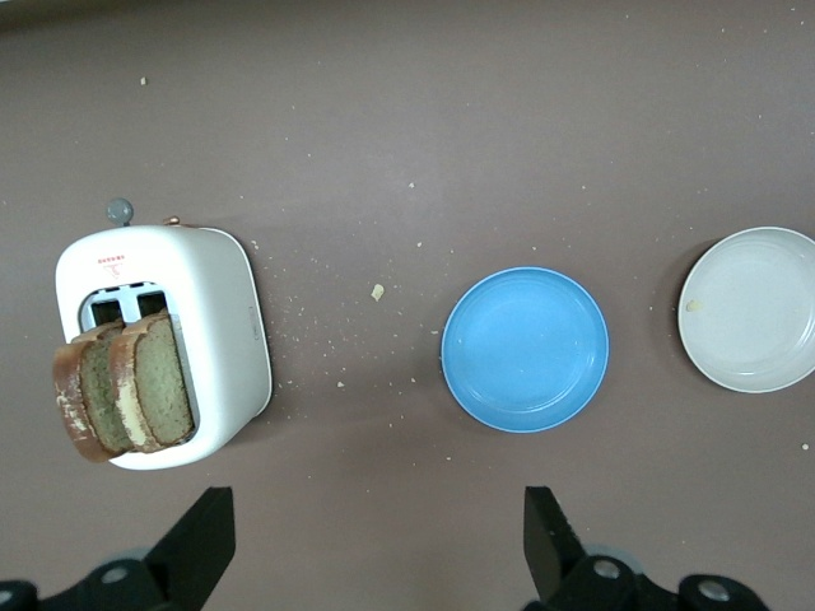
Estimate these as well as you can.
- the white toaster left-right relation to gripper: left
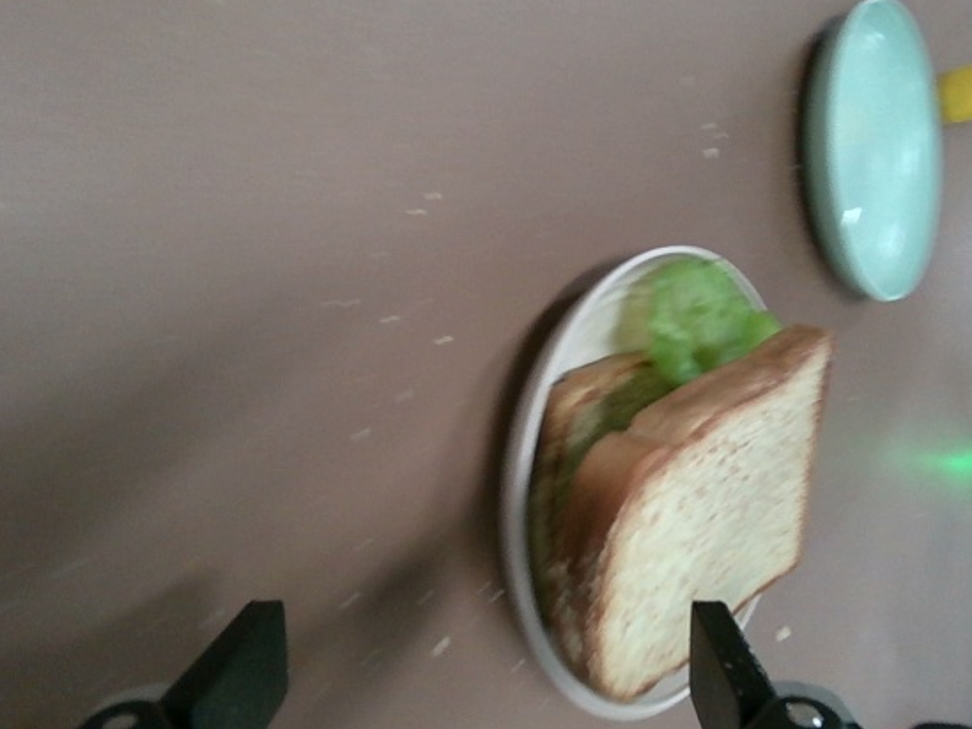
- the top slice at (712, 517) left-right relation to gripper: right
